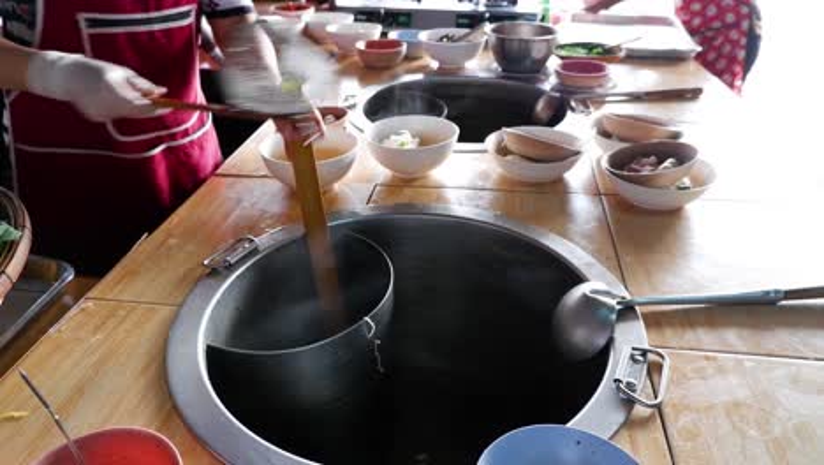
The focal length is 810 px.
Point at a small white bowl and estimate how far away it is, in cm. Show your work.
Location: (664, 192)
Endpoints: (617, 191), (713, 182)
Span in pixels = sqrt((713 - 617)^2 + (191 - 182)^2) = 96 px
Physical span ≈ 15.7 cm
Distance from the camera = focal length * physical span / span in pixels = 810 * 15.7 / 96 = 132.5 cm
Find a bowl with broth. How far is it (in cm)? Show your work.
Location: (324, 157)
Endpoints: (263, 159), (356, 155)
Span in pixels = sqrt((356 - 263)^2 + (159 - 155)^2) = 93 px
Physical span ≈ 16.3 cm
Distance from the camera = focal length * physical span / span in pixels = 810 * 16.3 / 93 = 142.0 cm
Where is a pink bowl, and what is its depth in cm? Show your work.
Location: (583, 73)
Endpoints: (555, 71), (608, 74)
Span in pixels = sqrt((608 - 555)^2 + (74 - 71)^2) = 53 px
Physical span ≈ 12.0 cm
Distance from the camera = focal length * physical span / span in pixels = 810 * 12.0 / 53 = 183.4 cm
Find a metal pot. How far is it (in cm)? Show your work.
Location: (522, 46)
Endpoints: (490, 43), (553, 48)
Span in pixels = sqrt((553 - 490)^2 + (48 - 43)^2) = 63 px
Physical span ≈ 15.0 cm
Distance from the camera = focal length * physical span / span in pixels = 810 * 15.0 / 63 = 192.9 cm
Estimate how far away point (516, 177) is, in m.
1.422
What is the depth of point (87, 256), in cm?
164.2
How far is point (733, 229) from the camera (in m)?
1.273
